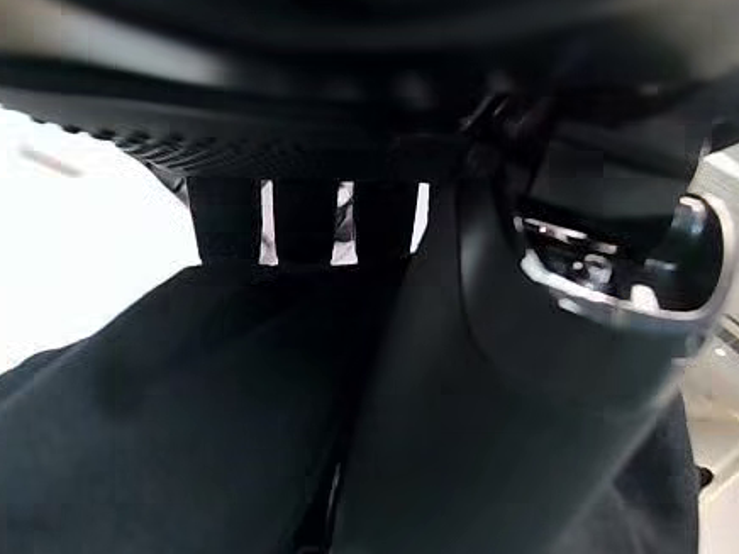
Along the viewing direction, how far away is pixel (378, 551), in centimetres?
approximately 7.3 cm

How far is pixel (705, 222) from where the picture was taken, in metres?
approximately 0.061 m

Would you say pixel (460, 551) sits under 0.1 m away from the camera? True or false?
true

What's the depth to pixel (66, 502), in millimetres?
approximately 68 mm

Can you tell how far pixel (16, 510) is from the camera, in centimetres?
approximately 6.7 cm

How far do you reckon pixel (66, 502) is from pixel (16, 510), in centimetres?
approximately 0.6 cm

